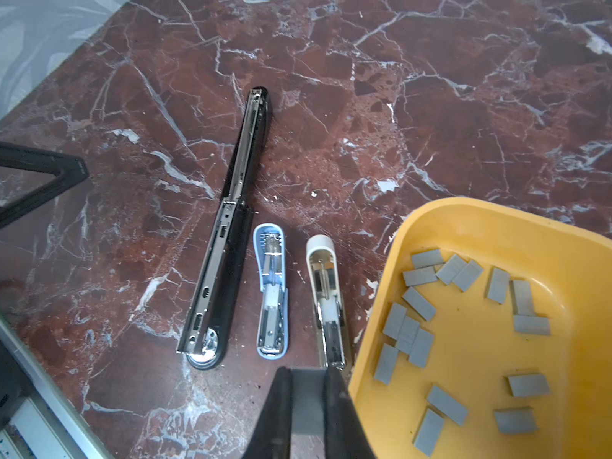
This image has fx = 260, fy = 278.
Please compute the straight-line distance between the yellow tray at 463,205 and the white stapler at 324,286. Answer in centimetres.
I'd say 12cm.
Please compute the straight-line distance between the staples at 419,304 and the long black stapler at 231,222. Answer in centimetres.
I'd say 18cm.
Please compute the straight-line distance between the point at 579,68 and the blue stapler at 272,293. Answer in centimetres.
I'd say 41cm.
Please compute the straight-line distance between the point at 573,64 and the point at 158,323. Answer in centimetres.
I'd say 52cm.
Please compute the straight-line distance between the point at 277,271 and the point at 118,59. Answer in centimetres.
I'd say 42cm.
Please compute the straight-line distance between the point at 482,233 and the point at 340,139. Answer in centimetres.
I'd say 17cm.
